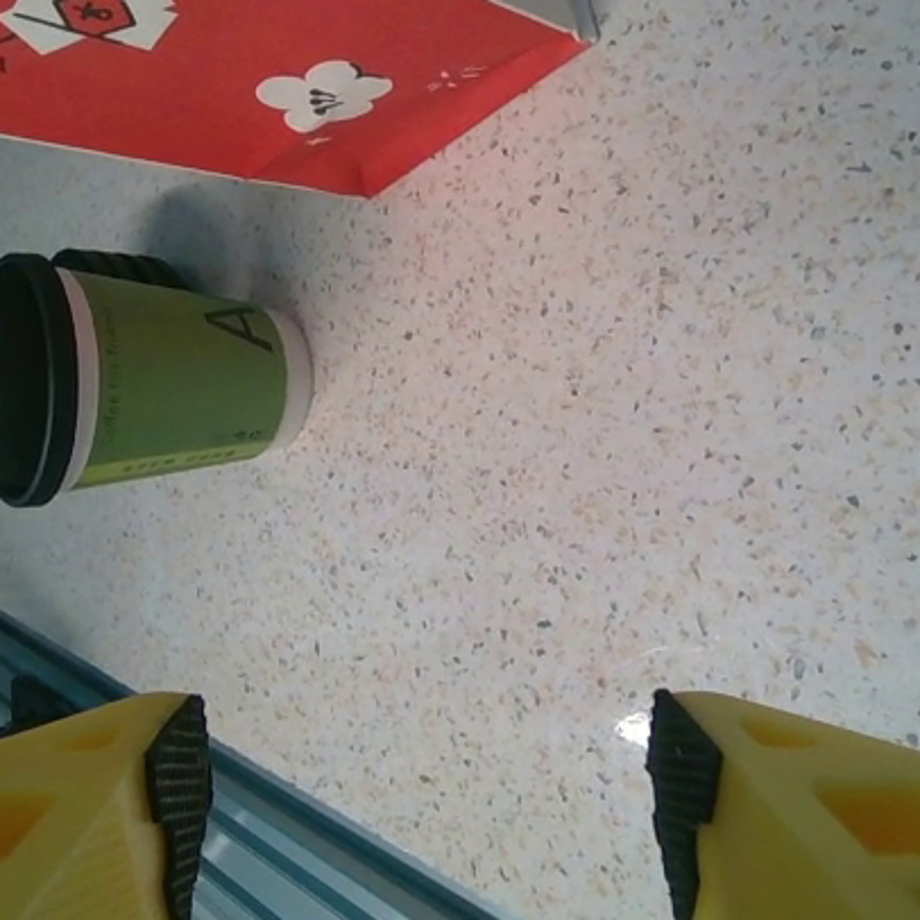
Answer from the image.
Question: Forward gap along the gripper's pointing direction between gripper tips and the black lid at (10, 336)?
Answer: Estimated 7.6in.

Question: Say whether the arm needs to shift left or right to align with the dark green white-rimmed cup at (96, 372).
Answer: The answer is left.

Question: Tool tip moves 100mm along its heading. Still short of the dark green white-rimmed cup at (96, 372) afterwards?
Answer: Yes.

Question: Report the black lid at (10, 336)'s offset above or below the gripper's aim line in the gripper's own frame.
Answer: The up/down move of the end effector in its own frame that lines it up with the black lid at (10, 336) is 1.3in down.

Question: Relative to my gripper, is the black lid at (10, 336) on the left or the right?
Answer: I'd say left.

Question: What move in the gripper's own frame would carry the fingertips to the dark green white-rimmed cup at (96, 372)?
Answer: Shift 4.2in to the left, 1.9in down and 7.7in forward.

